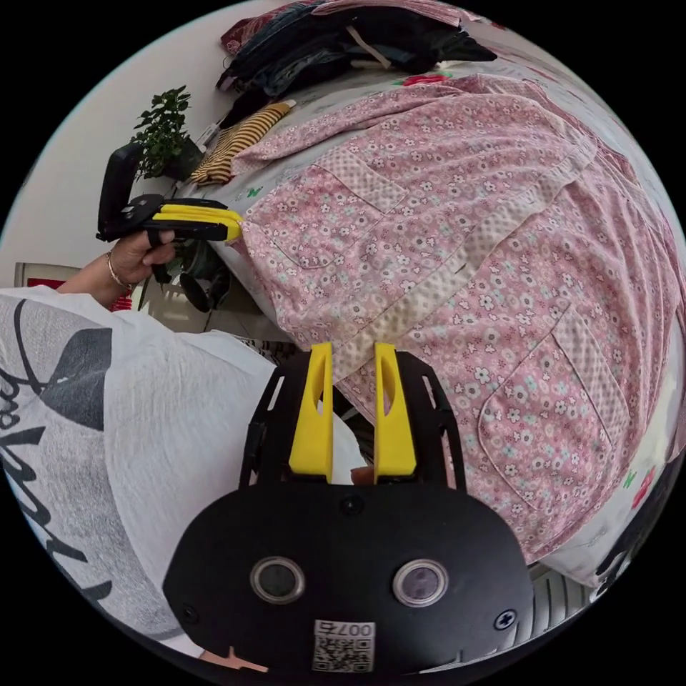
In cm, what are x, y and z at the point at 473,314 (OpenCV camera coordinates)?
(10.4, -2.9, 13.8)

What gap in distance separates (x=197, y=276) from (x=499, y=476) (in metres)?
1.50

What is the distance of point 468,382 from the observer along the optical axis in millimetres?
138

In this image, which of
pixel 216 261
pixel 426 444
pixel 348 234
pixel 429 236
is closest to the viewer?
pixel 426 444

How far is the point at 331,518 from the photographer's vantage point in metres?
0.04

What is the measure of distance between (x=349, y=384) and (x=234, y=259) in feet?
0.95

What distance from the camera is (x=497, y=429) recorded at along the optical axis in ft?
0.41

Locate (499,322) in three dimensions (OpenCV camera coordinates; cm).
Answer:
(12.3, -2.2, 12.8)

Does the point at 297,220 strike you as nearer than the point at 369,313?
No

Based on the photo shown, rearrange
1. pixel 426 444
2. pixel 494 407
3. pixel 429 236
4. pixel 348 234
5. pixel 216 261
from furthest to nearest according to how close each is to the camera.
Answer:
pixel 216 261, pixel 348 234, pixel 429 236, pixel 494 407, pixel 426 444

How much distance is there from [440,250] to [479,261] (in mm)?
35

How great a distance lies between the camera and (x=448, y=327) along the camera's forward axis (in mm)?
146

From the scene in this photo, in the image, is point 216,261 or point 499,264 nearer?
point 499,264

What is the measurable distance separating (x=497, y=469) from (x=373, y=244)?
236 mm

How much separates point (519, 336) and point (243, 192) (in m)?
0.50

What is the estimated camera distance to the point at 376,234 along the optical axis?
0.585 ft

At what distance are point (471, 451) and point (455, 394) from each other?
0.05 meters

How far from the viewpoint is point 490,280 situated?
0.13m

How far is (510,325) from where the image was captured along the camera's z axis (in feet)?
0.41

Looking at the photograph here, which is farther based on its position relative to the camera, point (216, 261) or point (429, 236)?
point (216, 261)

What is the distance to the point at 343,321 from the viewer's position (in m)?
0.18

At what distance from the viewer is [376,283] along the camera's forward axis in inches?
6.78

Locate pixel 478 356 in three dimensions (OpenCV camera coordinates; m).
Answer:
(0.106, 0.005, 0.135)
